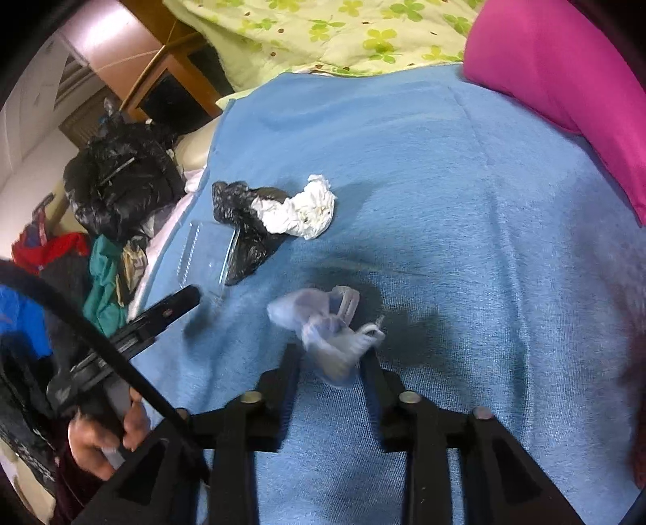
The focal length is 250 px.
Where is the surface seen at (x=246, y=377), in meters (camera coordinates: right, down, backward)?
(-0.065, 0.074, -0.183)

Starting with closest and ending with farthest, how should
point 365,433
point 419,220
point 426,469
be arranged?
point 426,469 → point 365,433 → point 419,220

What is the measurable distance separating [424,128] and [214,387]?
1.110 feet

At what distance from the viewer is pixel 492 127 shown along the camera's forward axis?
175 mm

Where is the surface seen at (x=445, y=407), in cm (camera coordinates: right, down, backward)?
(6.4, 6.6, -11.2)

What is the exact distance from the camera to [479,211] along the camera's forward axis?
0.149 metres

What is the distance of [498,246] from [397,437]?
13.2 cm

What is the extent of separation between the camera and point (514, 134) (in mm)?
158

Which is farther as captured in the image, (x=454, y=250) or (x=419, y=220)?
(x=419, y=220)

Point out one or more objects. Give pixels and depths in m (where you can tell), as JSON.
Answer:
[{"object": "full black bag", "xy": [121, 182]}, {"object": "crumpled pale-blue plastic bag", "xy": [323, 327], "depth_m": 0.118}, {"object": "blue blanket", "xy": [464, 242], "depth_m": 0.147}]

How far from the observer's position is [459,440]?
0.208 ft

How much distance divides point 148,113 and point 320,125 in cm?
92.9

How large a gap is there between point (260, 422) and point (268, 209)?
0.165 meters

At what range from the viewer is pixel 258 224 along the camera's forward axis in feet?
0.735

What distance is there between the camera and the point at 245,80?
0.663m

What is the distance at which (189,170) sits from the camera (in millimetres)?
586

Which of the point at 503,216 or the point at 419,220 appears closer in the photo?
the point at 503,216

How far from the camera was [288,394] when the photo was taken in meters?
0.084
